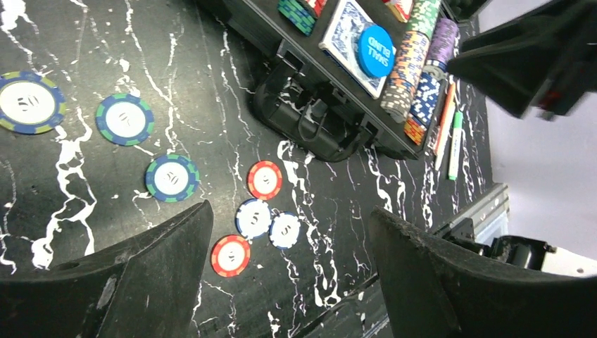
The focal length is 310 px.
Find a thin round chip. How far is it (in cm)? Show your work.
Location: (172, 172)
Edge pixels: (145, 178), (198, 178)
Span in pixels = 198 − 145 = 53 px
Actual span ≈ 4.2 cm
Depth = focal length × actual span / span in pixels = 310 × 4.2 / 53 = 24.6 cm
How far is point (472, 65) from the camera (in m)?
0.256
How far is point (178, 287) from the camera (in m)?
0.107
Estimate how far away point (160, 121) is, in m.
0.251
